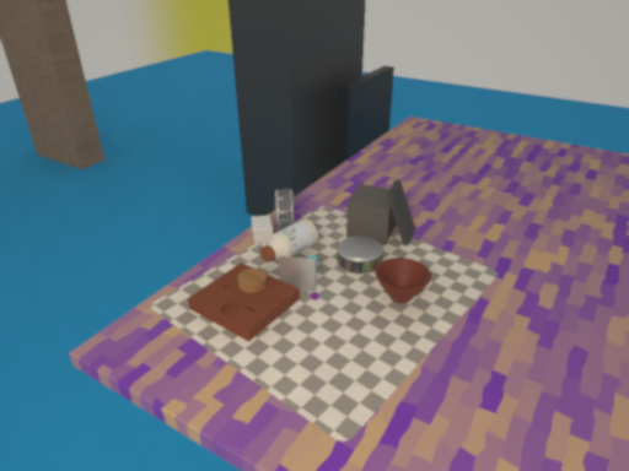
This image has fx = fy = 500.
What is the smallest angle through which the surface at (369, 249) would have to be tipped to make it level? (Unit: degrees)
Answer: 0°
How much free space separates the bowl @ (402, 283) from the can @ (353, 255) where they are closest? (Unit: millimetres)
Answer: 38 millimeters
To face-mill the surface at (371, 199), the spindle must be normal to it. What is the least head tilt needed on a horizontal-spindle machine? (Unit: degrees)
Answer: 89°
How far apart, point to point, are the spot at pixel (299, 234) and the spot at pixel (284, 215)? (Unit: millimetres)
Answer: 72 millimeters
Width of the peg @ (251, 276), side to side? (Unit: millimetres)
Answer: 49 millimeters
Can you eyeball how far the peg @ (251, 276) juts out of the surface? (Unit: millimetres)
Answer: 14 millimeters
